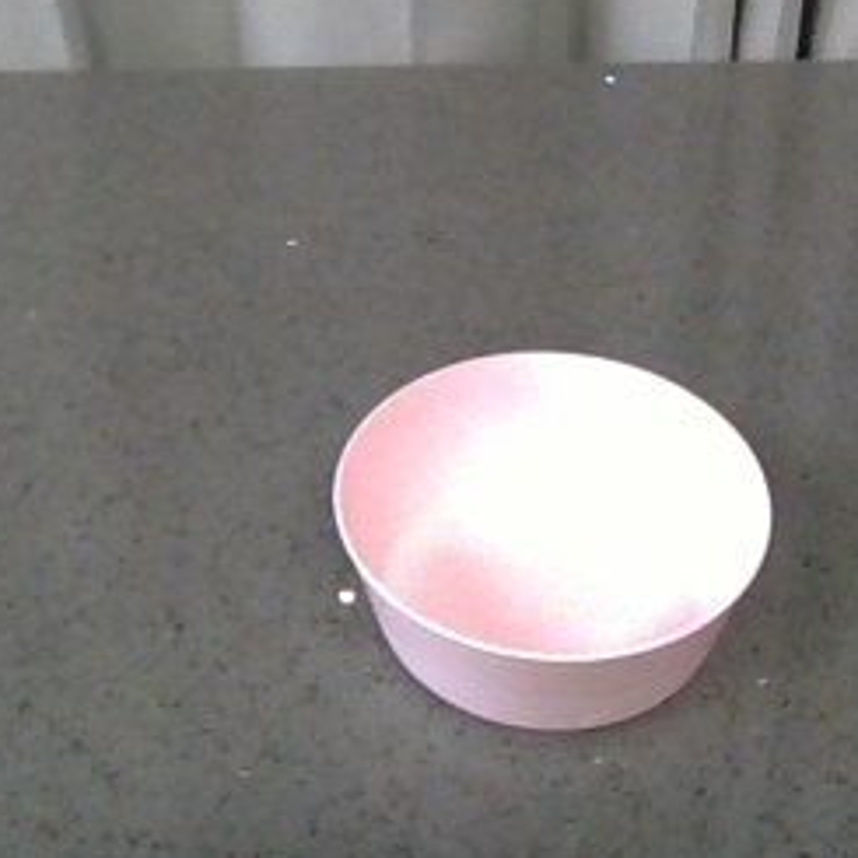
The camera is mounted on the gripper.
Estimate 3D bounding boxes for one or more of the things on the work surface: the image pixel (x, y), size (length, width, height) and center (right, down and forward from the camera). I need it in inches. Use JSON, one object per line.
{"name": "pink bowl", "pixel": [537, 537], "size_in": [4.6, 4.5, 1.7], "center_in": [1.4, 1.3, 16.1]}

